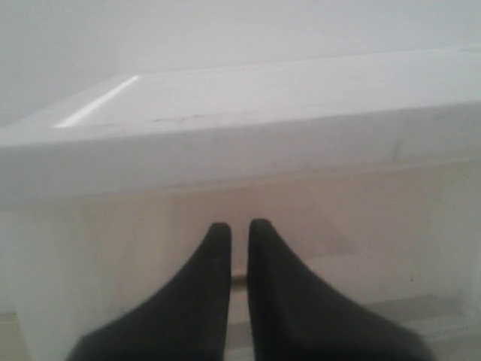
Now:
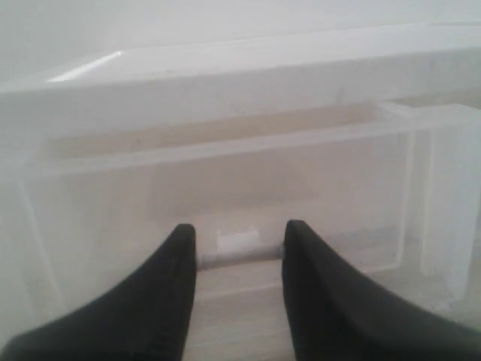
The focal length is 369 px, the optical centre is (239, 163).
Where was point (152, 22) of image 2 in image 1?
[168, 46]
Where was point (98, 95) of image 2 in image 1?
[111, 149]
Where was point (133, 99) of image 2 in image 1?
[152, 154]
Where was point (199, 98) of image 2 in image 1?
[228, 153]
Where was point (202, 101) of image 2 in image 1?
[232, 156]
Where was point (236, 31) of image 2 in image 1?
[255, 56]
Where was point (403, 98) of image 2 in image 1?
[464, 153]
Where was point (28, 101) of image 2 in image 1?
[30, 155]
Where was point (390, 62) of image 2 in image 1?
[451, 113]
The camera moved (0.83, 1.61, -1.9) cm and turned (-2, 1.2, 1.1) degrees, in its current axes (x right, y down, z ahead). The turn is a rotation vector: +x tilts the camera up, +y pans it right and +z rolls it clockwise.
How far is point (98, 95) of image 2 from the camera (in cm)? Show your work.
Match in image 1: (111, 149)
Lens distortion: small
Without the rotation = (111, 149) rotated by (2, -1.2, -1.1) degrees = (102, 138)
Parallax in y = 138 − 95 = 43 px
Pixels from centre = 138 − 163 = -25 px
Depth = (focal length × move down − pixels from centre × move ahead) ÷ parallax = (369 × 1.61 − (-25) × (-1.9)) ÷ 43 = (594.09 − 47.5) ÷ 43 = 546.59 ÷ 43 = 12.7 cm
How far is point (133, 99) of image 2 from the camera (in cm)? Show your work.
Match in image 1: (152, 154)
Lens distortion: small
Without the rotation = (152, 154) rotated by (2, -1.2, -1.1) degrees = (143, 143)
Parallax in y = 143 − 99 = 44 px
Pixels from centre = 143 − 163 = -20 px
Depth = (focal length × move down − pixels from centre × move ahead) ÷ parallax = (369 × 1.61 − (-20) × (-1.9)) ÷ 44 = (594.09 − 38) ÷ 44 = 556.09 ÷ 44 = 12.6 cm
